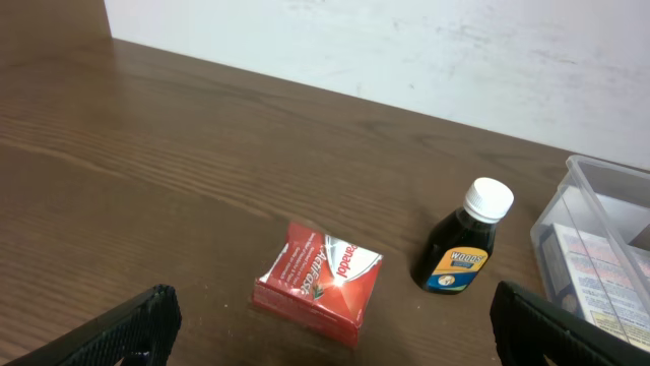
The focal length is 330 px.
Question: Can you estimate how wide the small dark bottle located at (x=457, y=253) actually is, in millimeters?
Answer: 46 millimeters

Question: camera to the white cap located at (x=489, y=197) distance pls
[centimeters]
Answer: 23 centimeters

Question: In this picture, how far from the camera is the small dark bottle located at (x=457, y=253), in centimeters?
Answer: 26 centimeters

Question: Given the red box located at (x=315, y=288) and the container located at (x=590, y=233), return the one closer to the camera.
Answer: The red box

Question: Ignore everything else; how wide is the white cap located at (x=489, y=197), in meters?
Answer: 0.03 meters

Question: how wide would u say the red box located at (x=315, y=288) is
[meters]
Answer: 0.07 meters

